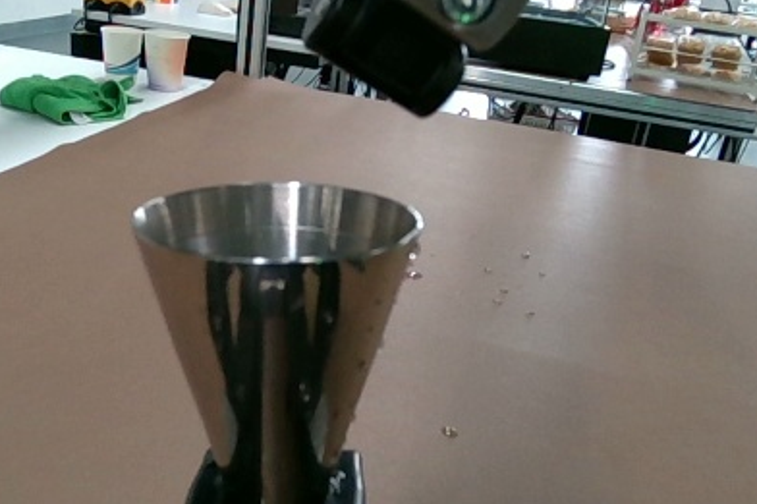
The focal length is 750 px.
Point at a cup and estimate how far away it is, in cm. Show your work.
Pixel: (165, 45)
Edges: (167, 29), (167, 89)
Size in the image = 89 - 29 = 60 px
Real size ≈ 9.3 cm
Depth = focal length · real size / size in the image = 750 · 9.3 / 60 = 116.3 cm
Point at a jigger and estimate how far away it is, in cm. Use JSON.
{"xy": [277, 277], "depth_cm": 11.1}
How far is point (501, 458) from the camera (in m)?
0.414
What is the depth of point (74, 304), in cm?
51.6
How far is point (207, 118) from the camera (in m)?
1.035
